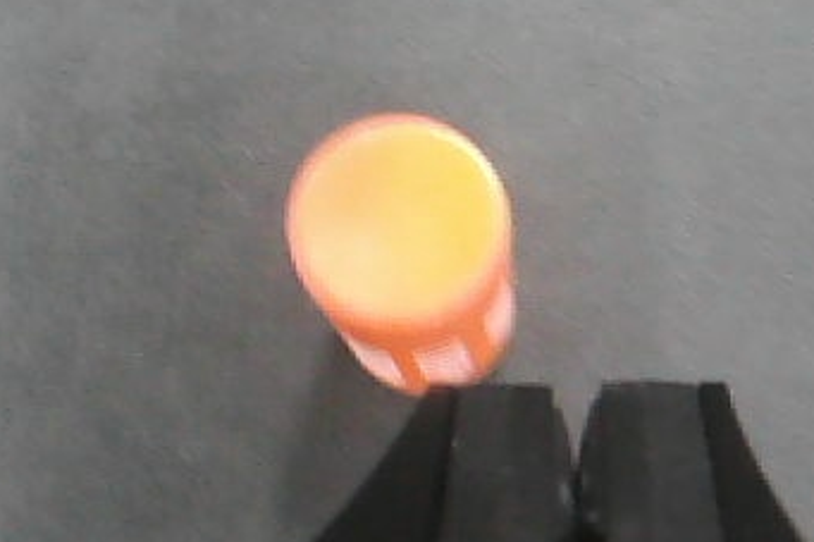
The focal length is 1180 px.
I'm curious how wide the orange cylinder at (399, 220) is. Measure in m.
0.046 metres
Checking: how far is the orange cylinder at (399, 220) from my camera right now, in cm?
24.6 centimetres
